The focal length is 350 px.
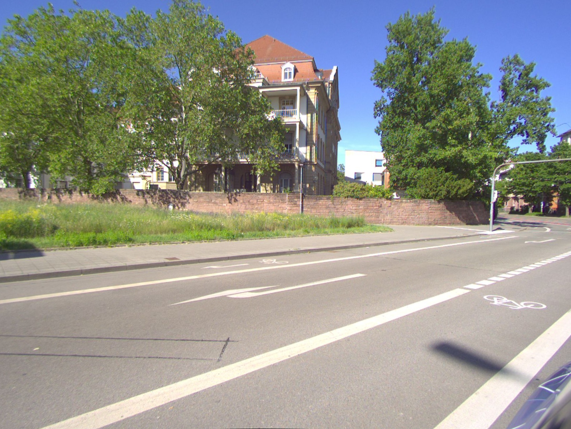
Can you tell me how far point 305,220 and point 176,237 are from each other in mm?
8890

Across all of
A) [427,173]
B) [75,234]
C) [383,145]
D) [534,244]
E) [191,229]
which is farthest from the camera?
[383,145]

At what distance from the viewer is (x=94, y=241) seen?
10704mm

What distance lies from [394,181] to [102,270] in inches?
2368

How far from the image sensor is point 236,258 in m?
10.7

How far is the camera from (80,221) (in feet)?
39.4

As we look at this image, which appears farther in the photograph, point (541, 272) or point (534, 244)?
point (534, 244)

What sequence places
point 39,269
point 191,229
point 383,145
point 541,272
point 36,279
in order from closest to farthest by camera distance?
point 36,279, point 39,269, point 541,272, point 191,229, point 383,145

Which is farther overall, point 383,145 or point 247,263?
point 383,145

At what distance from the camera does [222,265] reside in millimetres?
9440

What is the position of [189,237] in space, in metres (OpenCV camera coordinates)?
(-3.62, 0.84, 13.12)

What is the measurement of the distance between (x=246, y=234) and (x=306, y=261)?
5.25 metres

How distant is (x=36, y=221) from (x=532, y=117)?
3624cm

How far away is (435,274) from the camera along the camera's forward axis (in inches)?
342

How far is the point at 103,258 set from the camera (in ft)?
29.3

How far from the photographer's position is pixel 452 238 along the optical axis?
20189 mm

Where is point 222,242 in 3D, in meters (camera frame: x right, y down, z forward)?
(-2.38, 1.00, 13.23)

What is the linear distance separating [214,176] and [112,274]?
35.5 metres

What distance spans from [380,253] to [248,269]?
5687 millimetres

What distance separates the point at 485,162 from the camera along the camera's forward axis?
34.7m

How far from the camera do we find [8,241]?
30.7 ft

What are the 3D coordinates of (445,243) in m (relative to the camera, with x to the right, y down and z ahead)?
(7.54, 1.30, 17.19)

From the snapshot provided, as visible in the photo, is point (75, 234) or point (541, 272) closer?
point (541, 272)
